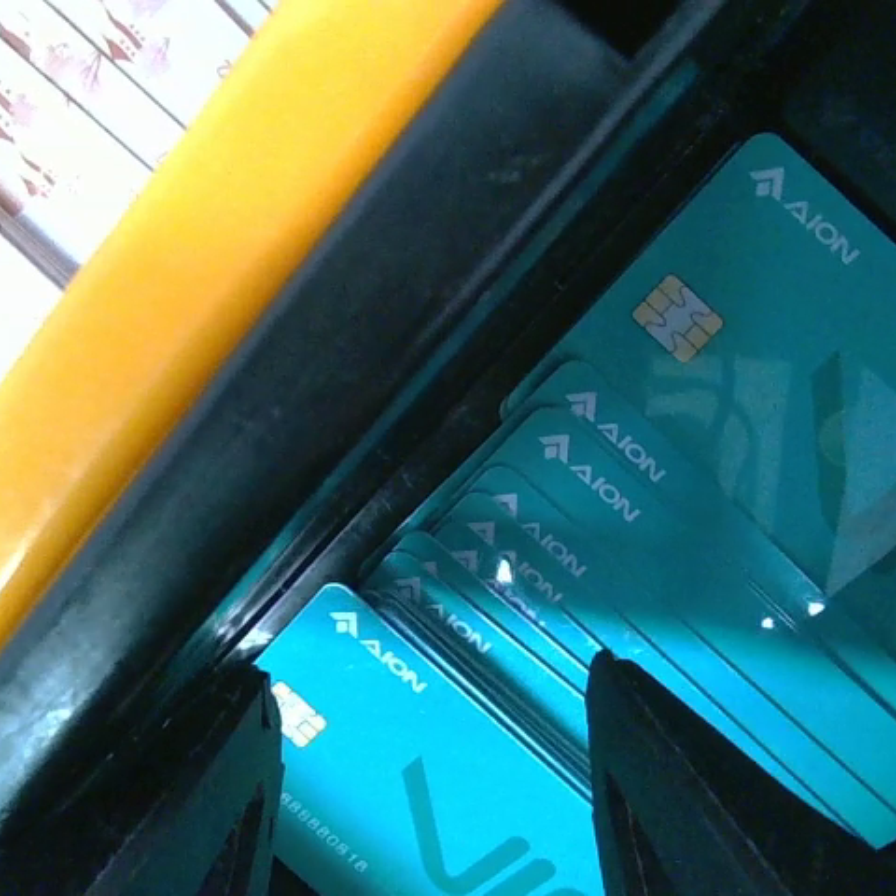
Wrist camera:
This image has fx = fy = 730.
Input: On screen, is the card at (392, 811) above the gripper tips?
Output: no
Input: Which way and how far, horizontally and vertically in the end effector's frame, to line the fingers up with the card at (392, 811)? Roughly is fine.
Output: left by 1 cm; down by 4 cm
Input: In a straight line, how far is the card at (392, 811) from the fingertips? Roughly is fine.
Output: 4 cm
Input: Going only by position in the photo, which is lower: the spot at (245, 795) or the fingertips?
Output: the spot at (245, 795)
